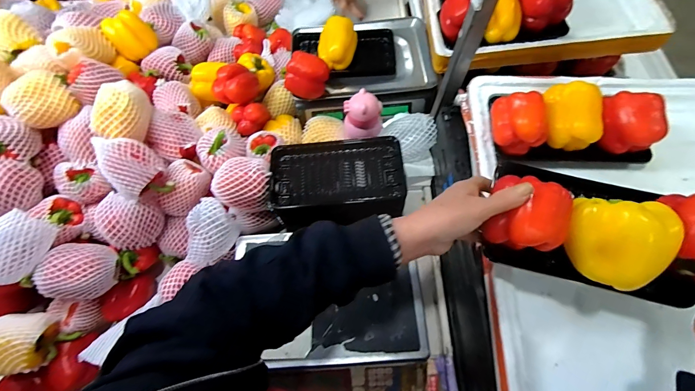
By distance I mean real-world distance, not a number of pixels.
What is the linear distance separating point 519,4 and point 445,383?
74.9cm

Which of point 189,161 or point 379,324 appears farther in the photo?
point 189,161

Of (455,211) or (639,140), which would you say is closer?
(455,211)

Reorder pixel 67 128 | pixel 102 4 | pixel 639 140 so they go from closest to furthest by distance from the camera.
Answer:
pixel 639 140 < pixel 67 128 < pixel 102 4

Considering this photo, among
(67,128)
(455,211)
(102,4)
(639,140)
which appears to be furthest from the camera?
(102,4)

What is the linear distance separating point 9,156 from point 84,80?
0.636 ft

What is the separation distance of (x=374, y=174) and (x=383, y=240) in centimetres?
27.9

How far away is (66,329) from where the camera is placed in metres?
0.577

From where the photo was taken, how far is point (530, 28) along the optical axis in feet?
2.111

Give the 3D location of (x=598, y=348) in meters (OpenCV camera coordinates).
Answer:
(0.334, 0.204, 0.421)

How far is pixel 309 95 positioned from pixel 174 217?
0.383m

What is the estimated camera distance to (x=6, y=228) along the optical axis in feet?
1.725

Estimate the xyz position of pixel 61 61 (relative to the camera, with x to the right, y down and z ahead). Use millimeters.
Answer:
(-597, -280, 662)

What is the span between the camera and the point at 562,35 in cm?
64.4

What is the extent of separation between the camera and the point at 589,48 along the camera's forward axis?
0.620 meters

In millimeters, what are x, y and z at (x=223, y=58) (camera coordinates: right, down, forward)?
(-342, -377, 872)

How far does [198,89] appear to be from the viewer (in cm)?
76.1

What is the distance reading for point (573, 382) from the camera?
0.405 m

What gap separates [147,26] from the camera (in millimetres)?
797

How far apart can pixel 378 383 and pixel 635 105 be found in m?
0.600

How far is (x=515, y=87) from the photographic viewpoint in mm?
560

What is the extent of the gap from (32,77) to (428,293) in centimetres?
88.3
